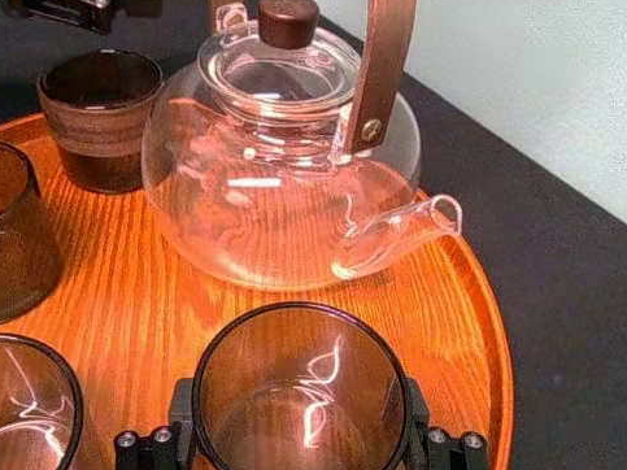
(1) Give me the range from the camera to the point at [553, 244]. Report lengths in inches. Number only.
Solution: 12.2
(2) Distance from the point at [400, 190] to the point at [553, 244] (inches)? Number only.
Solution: 5.2
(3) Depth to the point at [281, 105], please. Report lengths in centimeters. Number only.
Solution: 21.2
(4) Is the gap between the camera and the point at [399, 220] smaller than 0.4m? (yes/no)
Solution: yes
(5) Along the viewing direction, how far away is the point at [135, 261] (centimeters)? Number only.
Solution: 26.0
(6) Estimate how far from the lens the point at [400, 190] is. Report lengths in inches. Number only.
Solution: 9.1
